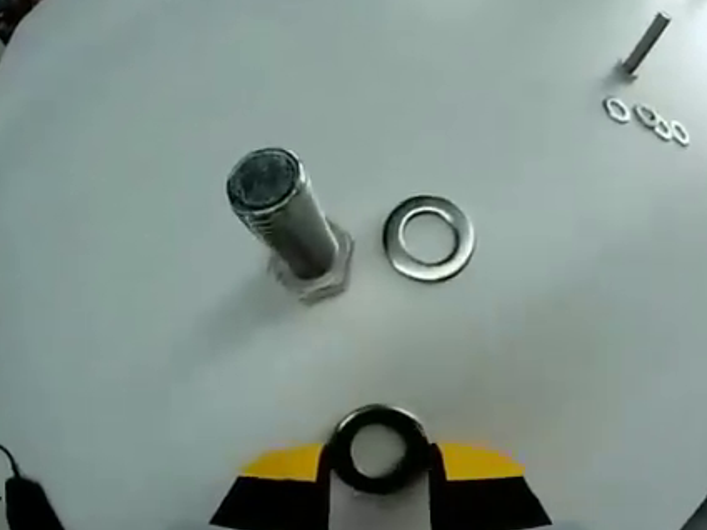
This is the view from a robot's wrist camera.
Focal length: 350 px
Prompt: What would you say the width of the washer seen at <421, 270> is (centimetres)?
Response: 3.7 centimetres

